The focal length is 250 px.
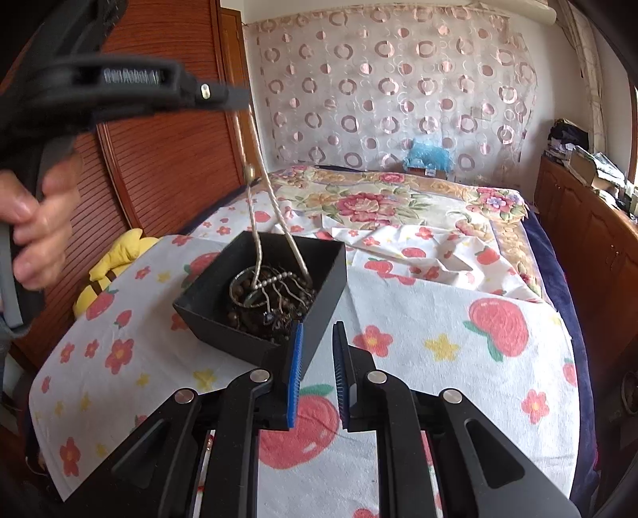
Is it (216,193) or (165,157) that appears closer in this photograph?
(165,157)

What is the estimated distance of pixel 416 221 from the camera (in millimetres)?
887

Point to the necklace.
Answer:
(258,249)

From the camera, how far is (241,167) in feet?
4.172

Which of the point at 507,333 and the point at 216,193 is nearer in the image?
the point at 507,333

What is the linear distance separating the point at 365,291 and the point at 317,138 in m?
2.000

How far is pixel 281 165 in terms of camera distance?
7.212ft

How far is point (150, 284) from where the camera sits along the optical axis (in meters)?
0.320

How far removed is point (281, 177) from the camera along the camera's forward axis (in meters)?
1.277

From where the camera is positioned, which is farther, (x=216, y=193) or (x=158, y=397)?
(x=216, y=193)

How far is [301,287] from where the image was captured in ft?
0.810

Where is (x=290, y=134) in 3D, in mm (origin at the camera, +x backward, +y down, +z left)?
(-1956, -1202, 242)

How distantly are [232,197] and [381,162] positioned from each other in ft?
4.262

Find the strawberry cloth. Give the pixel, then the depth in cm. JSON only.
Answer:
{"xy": [438, 318], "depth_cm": 22.1}

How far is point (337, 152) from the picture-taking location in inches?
75.95

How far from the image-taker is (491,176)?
146.7cm

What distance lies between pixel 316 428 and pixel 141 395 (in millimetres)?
182

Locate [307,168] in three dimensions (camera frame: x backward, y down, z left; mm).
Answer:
(-1368, -589, 63)

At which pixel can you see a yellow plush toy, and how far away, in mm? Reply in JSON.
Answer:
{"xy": [116, 255], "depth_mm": 506}

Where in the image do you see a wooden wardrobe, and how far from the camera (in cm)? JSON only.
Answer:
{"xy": [159, 139], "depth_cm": 75.2}

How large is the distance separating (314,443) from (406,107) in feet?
6.598
